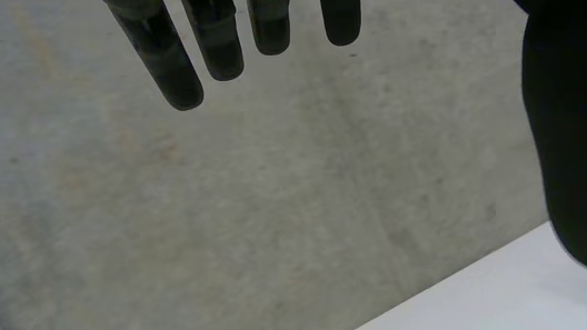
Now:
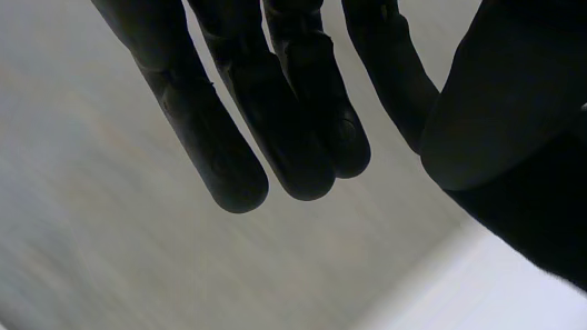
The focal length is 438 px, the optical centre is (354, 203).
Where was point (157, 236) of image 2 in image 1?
[139, 240]
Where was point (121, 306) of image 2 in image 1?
[87, 294]
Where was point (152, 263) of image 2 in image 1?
[128, 263]
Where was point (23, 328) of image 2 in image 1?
out of view
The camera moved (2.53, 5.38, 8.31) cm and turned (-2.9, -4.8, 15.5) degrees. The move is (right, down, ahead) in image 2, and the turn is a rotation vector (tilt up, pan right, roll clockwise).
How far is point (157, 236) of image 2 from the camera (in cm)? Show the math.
In image 1: (139, 240)
Lens distortion: small
With the camera's turn undone = (139, 240) rotated by (2.9, 4.8, -15.5) degrees = (197, 266)
Disparity in x = 197 - 157 = 40 px
Pixels from centre = 197 - 354 = -157 px
Depth = (focal length * move right - pixels from centre * move ahead) / disparity = (438 * 2.53 - (-157) * 8.31) / 40 = (1108.14 - (-1304.67)) / 40 = 2412.81 / 40 = 60.3 cm
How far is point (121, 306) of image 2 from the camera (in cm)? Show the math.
In image 1: (87, 294)
Lens distortion: small
With the camera's turn undone = (87, 294) rotated by (2.9, 4.8, -15.5) degrees = (166, 327)
Disparity in x = 166 - 121 = 45 px
Pixels from centre = 166 - 354 = -188 px
Depth = (focal length * move right - pixels from centre * move ahead) / disparity = (438 * 2.53 - (-188) * 8.31) / 45 = (1108.14 - (-1562.28)) / 45 = 2670.42 / 45 = 59.3 cm
